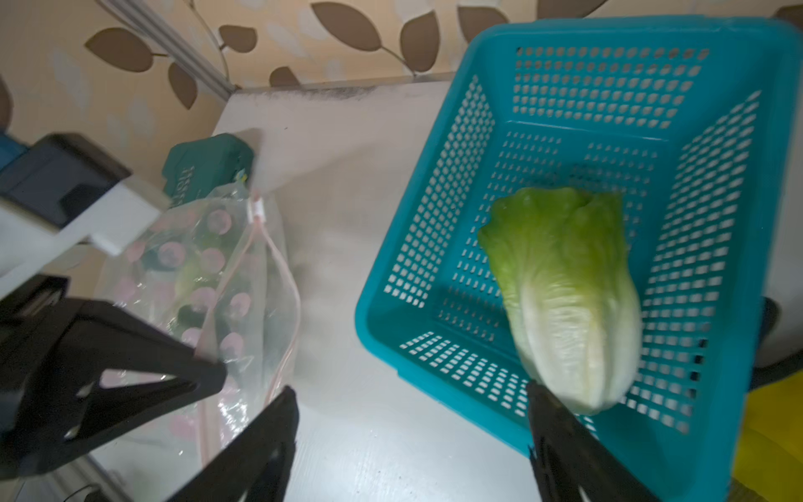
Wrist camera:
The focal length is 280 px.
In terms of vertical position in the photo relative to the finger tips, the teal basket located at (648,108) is further up.
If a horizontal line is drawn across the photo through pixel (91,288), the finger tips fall below it.
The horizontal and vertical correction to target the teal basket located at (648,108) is 25 cm right and 8 cm up.
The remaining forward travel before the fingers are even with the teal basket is 27 cm.
